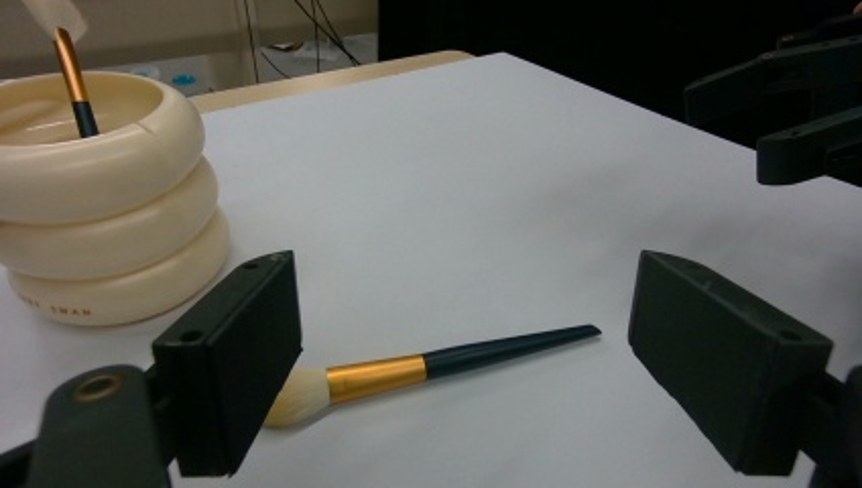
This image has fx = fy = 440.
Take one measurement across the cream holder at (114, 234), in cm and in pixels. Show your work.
Real size ≈ 12.7 cm
Edges: (114, 74), (114, 324)
Apparent size = 324 - 74 = 250 px
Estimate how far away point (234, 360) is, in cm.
7.1
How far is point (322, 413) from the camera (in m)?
0.199
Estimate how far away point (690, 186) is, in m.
0.392
